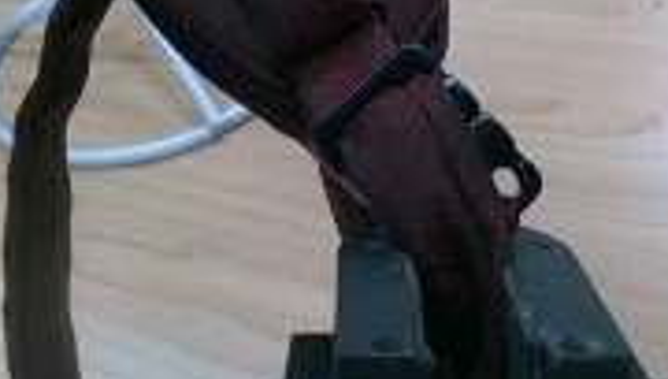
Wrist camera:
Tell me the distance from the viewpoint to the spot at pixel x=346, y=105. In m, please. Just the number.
0.101

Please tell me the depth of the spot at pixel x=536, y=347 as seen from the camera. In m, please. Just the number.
0.075

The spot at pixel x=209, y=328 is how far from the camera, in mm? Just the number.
222

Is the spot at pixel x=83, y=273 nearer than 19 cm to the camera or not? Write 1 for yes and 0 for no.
0

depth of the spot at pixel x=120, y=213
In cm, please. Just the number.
26.0

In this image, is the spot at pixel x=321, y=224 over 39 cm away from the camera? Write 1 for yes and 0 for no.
0

